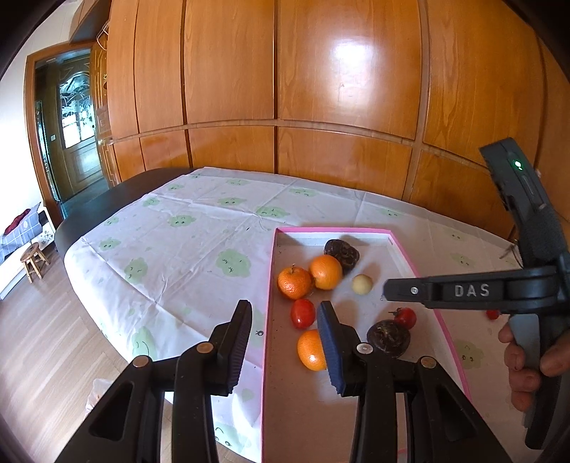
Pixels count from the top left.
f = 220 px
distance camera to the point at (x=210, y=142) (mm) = 677
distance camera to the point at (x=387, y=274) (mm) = 287
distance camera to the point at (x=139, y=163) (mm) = 913
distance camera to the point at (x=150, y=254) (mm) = 327
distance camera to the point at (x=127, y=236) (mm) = 373
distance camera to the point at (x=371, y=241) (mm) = 336
